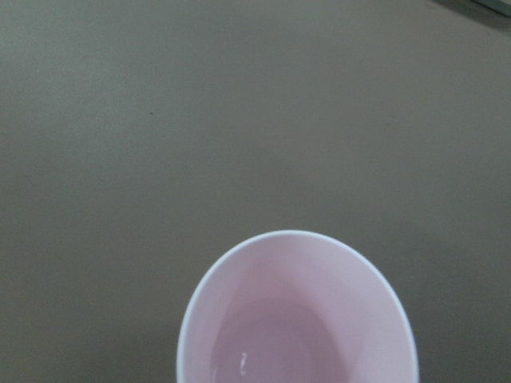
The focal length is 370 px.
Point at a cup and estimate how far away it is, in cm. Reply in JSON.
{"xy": [297, 319], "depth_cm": 18.2}
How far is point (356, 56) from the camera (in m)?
0.290
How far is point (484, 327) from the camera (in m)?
0.205
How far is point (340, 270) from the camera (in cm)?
15.1
